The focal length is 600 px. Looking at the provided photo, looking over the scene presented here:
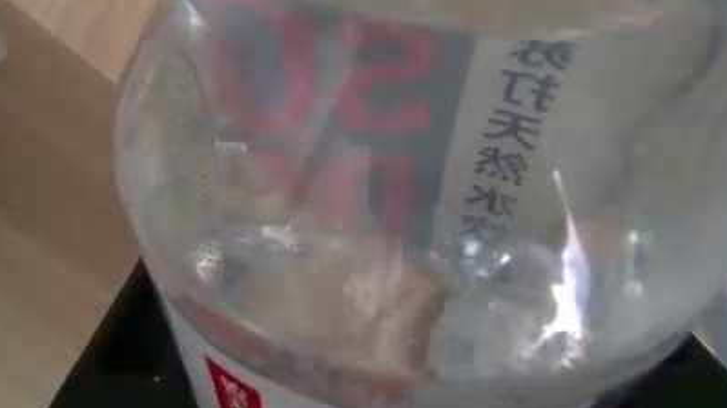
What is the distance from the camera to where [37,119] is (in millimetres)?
507

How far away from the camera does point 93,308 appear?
0.438 metres

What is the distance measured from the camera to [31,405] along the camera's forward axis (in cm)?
36.8

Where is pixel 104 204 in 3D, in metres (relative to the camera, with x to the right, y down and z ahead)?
(-0.226, 0.001, 0.504)

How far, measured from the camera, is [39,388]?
1.232 ft

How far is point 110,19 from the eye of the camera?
550mm

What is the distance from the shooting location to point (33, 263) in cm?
42.6

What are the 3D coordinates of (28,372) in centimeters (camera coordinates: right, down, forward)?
(-22.4, 11.3, 37.7)

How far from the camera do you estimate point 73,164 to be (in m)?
0.506

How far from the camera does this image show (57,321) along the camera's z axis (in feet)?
1.353

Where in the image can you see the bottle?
(440, 168)
